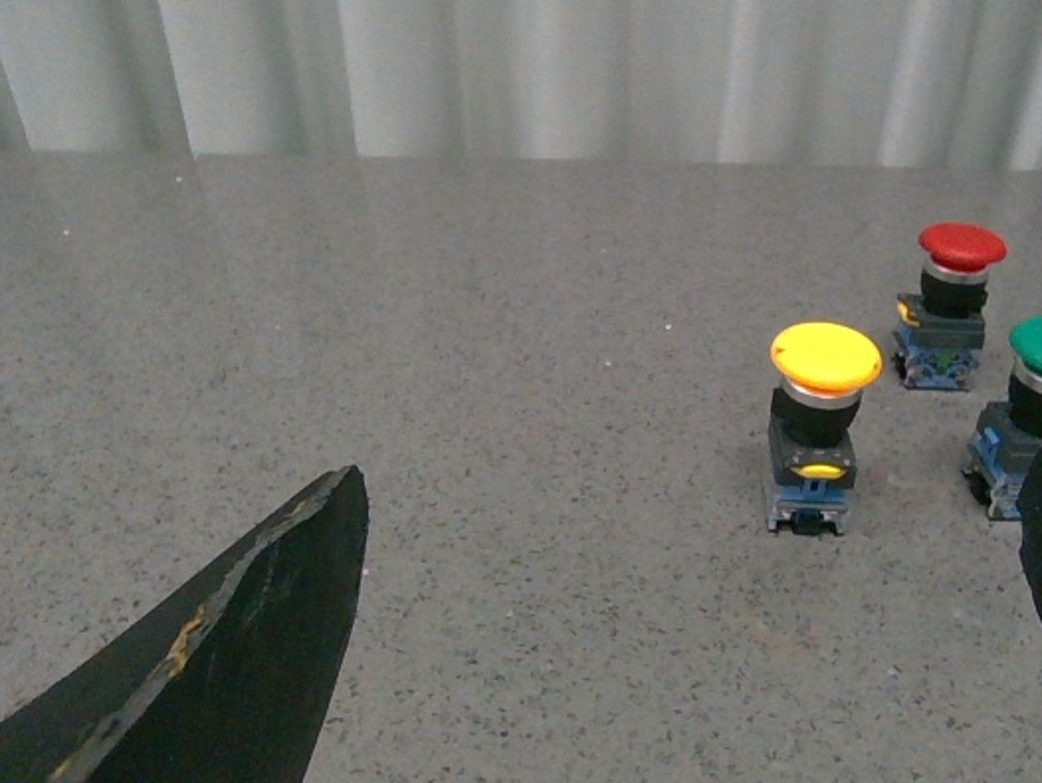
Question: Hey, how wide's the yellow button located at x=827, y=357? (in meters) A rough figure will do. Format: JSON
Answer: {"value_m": 0.04}

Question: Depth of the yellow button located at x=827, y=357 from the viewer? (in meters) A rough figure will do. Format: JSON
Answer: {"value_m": 0.28}

